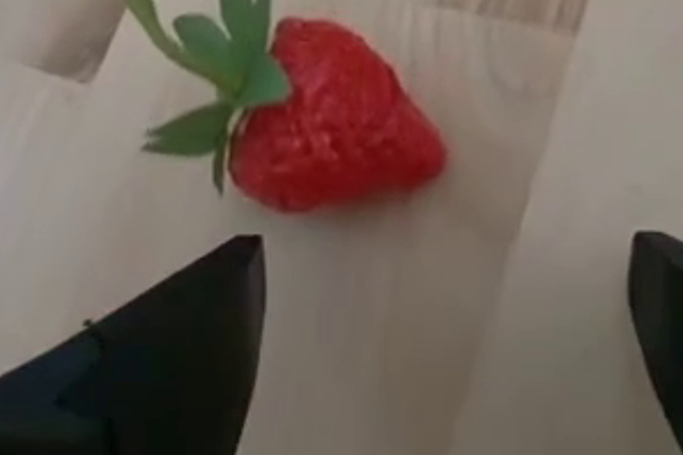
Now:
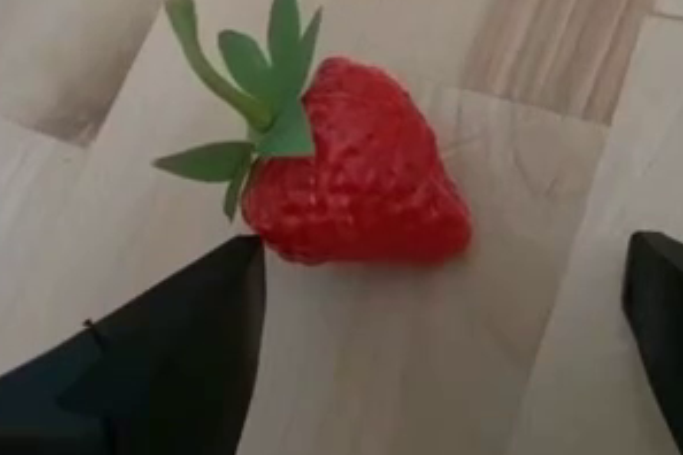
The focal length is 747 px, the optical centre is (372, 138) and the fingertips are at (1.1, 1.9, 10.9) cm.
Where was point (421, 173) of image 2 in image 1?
[390, 105]
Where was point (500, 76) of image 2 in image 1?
out of view
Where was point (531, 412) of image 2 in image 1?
[505, 321]
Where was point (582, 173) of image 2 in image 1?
[553, 76]
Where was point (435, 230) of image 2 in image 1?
[412, 153]
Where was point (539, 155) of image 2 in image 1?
[511, 62]
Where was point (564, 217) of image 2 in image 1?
[536, 115]
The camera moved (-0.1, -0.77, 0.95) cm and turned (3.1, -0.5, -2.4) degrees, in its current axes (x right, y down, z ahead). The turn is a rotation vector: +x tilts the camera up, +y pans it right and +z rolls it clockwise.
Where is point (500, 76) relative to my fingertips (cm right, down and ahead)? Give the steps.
Same point in image 1: out of view, so can't triangulate
Estimated depth ≈ 13.1 cm
Right of the camera = (x − centre x) × depth / focal length = (500 − 372) × 13.1 / 747 = 2.2 cm
Down from the camera = (y − centre y) × depth / focal length = (76 − 138) × 13.1 / 747 = -1.1 cm
Offset = (right, down, depth) − fingertips = (2.2, -1.1, 13.1) − (1.1, 1.9, 10.9) = (1.1, -3.0, 2.2) cm
Between the fingers? no
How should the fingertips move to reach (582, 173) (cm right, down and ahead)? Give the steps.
Same point in image 1: (553, 76)
Lens distortion: small
With the camera's turn undone = (553, 76) rotated by (-3.1, 0.5, 2.4) degrees = (561, 124)
Disparity in y = 124 − 173 = -49 px
Pixels from centre = 124 − 138 = -14 px
Depth = (focal length × move down − pixels from centre × move ahead) / disparity = (747 × (-0.77) − (-14) × 0.95) / (-49) = (-575.19 − (-13.3)) / (-49) = -561.89 / (-49) = 11.5 cm
Right of the camera = (x − centre x) × depth / focal length = (582 − 372) × 11.5 / 747 = 3.2 cm
Down from the camera = (y − centre y) × depth / focal length = (173 − 138) × 11.5 / 747 = 0.5 cm
Offset = (right, down, depth) − fingertips = (3.2, 0.5, 11.5) − (1.1, 1.9, 10.9) = (2.1, -1.4, 0.6) cm
Between the fingers? maybe
